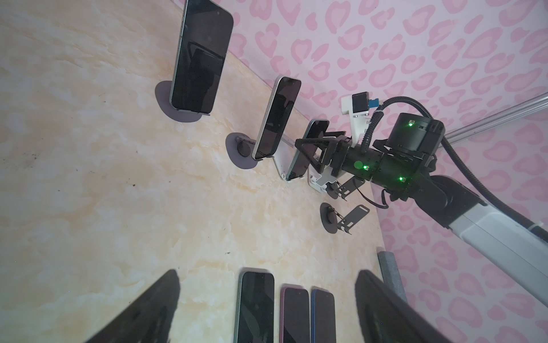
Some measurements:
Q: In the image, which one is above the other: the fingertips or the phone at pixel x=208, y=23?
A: the phone at pixel x=208, y=23
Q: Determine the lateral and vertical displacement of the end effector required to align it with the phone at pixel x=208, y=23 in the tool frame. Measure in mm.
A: left 83 mm, up 139 mm
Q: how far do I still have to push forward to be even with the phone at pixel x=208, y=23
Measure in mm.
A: 264 mm
